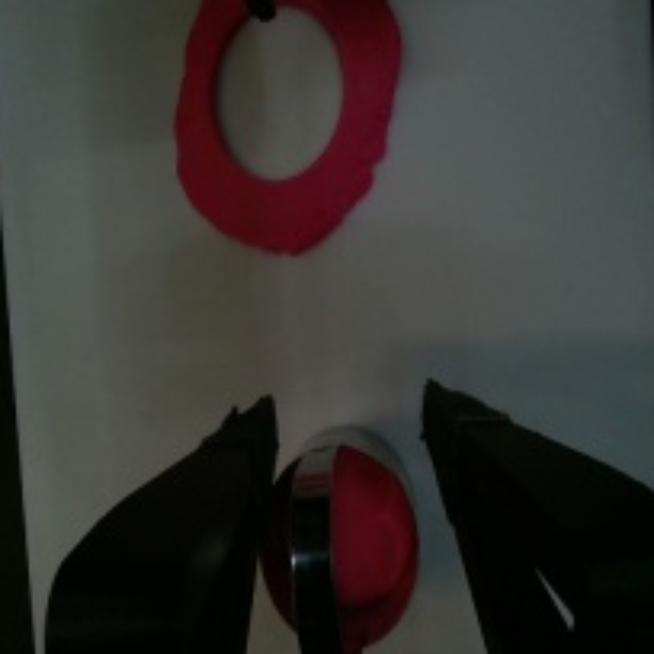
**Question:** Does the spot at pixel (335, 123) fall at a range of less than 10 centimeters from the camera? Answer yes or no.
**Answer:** no

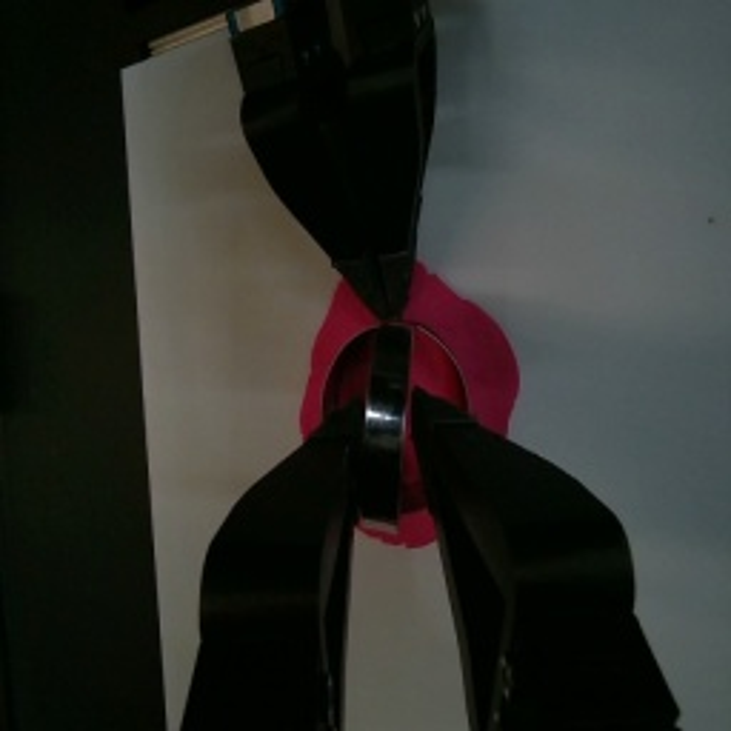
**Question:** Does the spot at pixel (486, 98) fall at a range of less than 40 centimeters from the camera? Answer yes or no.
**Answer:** yes

